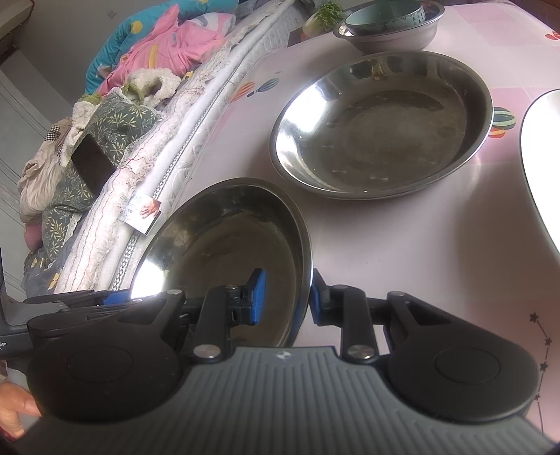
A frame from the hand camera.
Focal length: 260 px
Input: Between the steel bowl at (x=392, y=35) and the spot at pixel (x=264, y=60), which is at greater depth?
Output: The spot at pixel (x=264, y=60), it's more distant.
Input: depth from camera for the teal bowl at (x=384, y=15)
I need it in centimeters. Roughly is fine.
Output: 28 cm or so.
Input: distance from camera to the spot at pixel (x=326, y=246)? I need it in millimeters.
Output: 184 mm from the camera.
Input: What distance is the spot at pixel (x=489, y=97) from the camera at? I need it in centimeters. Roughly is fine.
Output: Approximately 13 cm.
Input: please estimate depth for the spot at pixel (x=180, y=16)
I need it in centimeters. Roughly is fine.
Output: I'd say 79 cm.
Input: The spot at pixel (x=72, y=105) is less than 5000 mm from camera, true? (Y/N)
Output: Y
